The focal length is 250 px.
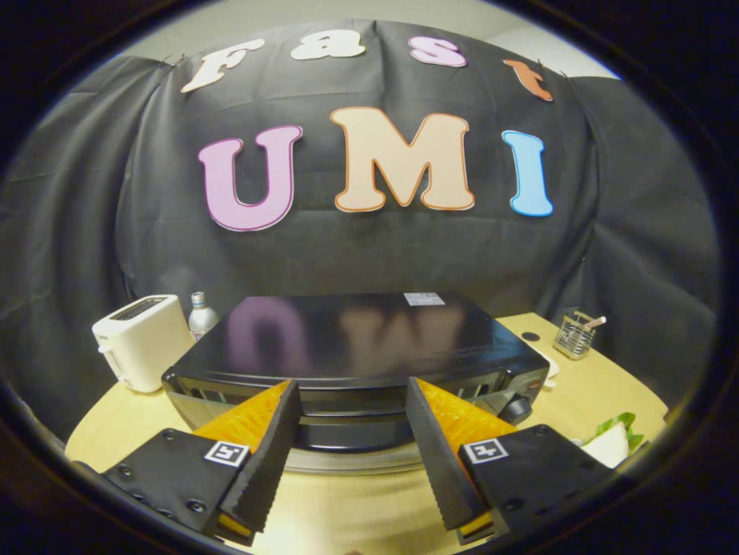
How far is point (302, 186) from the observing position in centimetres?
53.9

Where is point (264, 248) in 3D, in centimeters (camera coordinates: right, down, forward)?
(-25.6, -8.3, 57.6)

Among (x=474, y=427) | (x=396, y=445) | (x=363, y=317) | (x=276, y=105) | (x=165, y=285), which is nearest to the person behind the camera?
(x=474, y=427)

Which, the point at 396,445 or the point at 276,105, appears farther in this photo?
the point at 276,105

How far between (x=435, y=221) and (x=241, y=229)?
0.477m

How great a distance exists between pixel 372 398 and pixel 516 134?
2.632 feet

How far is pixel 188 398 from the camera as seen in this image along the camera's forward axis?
5.32 inches

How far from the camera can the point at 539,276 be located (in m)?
0.655

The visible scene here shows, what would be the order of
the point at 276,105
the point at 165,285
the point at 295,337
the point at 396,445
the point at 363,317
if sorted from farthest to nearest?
the point at 165,285 > the point at 276,105 > the point at 363,317 > the point at 295,337 > the point at 396,445

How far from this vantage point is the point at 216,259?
0.576 meters

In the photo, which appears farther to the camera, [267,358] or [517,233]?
[517,233]

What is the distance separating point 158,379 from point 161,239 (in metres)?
0.481

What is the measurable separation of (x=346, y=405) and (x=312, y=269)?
0.478m

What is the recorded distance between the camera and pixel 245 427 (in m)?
0.079

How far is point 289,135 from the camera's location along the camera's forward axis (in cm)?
49.4

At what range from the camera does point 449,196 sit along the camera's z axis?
0.567m

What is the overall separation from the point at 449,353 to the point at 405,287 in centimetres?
43.8

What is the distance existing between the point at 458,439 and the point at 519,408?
5.54 inches

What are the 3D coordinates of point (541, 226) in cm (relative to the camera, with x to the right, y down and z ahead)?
(51.1, -17.9, 60.7)

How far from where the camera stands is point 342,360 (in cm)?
18.3

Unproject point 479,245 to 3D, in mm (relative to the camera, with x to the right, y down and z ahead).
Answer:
(286, -97, 610)

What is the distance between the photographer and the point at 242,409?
9.4 cm
